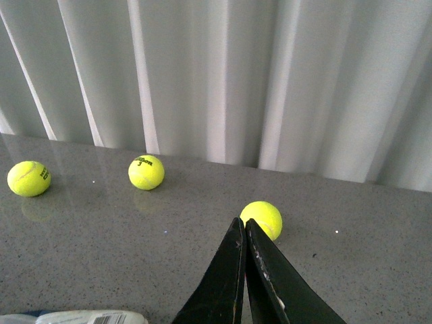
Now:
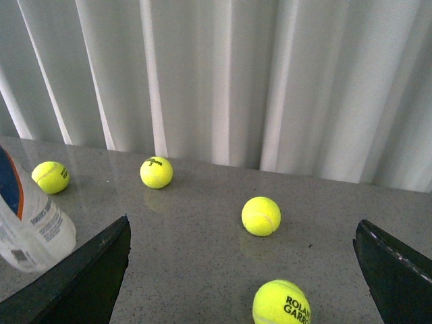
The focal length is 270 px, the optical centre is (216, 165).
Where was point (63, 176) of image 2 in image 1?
[43, 177]
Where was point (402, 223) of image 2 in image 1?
[412, 227]
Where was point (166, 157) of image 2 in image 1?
[157, 154]
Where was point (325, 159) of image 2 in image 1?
[328, 157]
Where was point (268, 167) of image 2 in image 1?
[268, 165]
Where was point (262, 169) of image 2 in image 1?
[260, 167]
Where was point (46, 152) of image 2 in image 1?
[28, 149]
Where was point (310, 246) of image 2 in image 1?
[314, 255]
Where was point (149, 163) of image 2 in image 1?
[138, 162]
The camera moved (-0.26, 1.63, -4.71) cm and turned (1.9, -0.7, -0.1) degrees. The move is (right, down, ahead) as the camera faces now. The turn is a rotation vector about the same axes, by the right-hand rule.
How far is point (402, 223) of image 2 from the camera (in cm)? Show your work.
Match in image 1: (412, 227)
Lens distortion: small
With the camera's turn undone = (412, 227) rotated by (-1.9, 0.7, 0.1) degrees = (419, 237)
Parallax in x = 419 - 402 = 17 px
Pixels from centre = 419 - 216 = 203 px
Depth = (focal length * move right - pixels from centre * move ahead) / parallax = (270 * (-0.26) - 203 * (-4.71)) / 17 = (-70.2 - (-956.13)) / 17 = 885.93 / 17 = 52.1 cm
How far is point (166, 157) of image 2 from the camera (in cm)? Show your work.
Match in image 1: (157, 154)
Lens distortion: small
With the camera's turn undone = (157, 154) rotated by (-1.9, 0.7, 0.1) degrees = (161, 163)
Parallax in y = 163 - 157 = 6 px, too small to triangulate
Depth ≈ 71.5 cm
